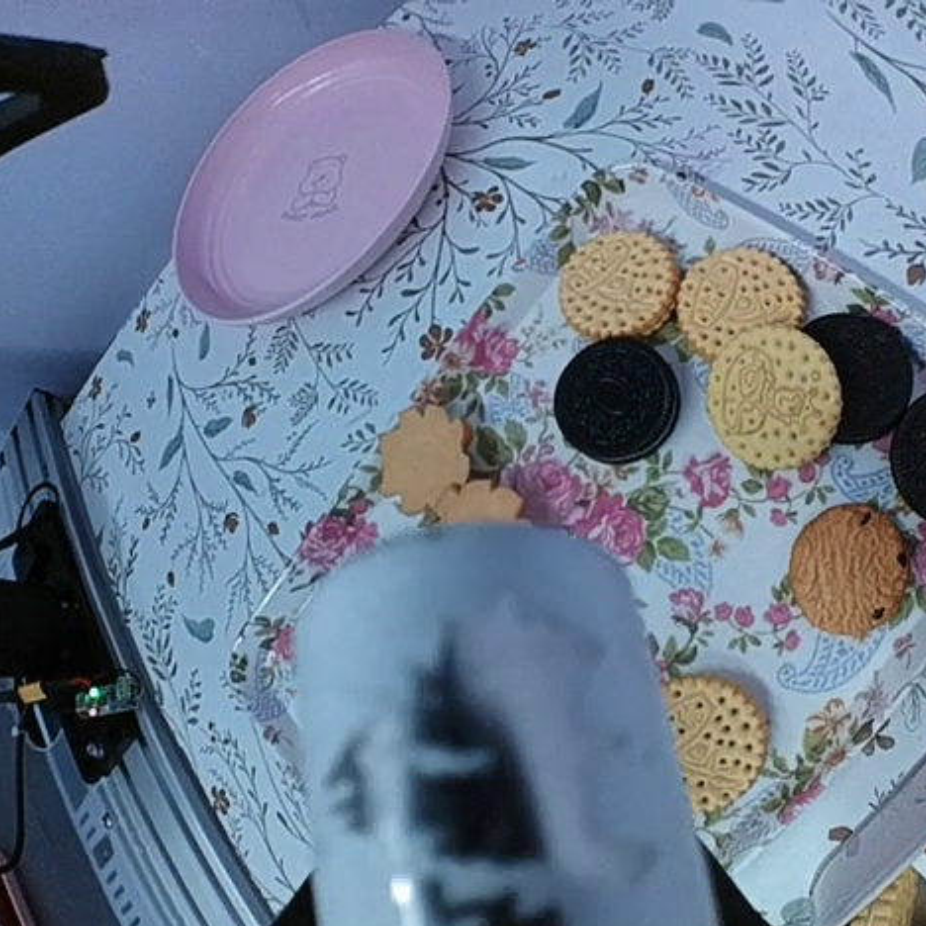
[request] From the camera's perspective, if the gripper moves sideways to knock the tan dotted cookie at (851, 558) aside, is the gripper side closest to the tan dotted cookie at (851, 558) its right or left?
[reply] right
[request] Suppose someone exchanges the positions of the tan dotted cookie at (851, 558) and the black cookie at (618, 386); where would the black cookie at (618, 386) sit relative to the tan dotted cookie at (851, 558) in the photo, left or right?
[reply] right
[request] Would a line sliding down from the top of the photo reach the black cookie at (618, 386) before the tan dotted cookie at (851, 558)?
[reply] yes
